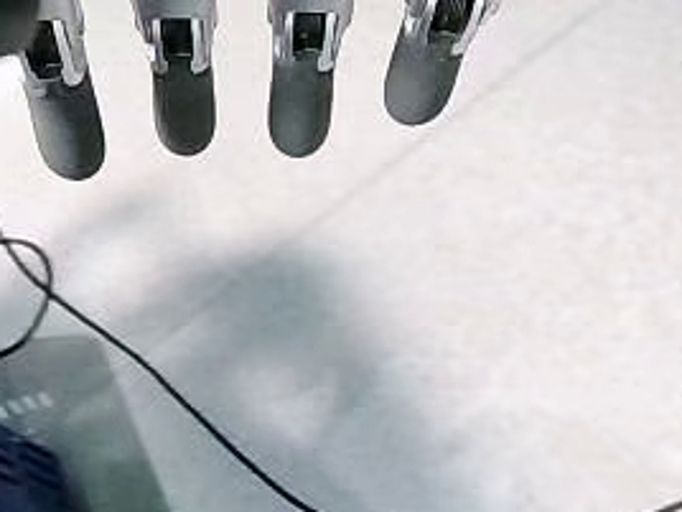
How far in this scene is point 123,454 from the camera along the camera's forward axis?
653 millimetres

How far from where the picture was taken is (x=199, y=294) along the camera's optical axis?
0.713 meters

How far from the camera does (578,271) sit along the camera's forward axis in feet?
2.032

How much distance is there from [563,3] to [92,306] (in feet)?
1.637

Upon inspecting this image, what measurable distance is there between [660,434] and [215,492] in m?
0.318

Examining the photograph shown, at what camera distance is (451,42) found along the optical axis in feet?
0.568

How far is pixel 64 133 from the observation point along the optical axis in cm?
16.4

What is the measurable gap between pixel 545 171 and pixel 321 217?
0.184 m

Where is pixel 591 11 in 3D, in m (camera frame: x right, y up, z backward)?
(0.206, 0.202, -0.732)

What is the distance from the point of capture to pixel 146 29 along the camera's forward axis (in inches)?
5.95

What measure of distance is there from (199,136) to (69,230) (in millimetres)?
673

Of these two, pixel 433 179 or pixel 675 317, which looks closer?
pixel 675 317

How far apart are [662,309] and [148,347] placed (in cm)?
40.9

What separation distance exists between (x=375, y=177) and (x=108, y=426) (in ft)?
1.048

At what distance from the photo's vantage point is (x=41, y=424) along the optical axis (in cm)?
69.6

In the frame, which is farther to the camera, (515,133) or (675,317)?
(515,133)

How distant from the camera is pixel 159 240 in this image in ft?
2.498

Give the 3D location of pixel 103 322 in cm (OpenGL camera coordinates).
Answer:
(-22.4, -6.3, -73.4)

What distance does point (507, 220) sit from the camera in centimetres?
65.7

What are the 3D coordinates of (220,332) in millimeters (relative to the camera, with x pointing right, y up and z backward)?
(-104, -67, -686)
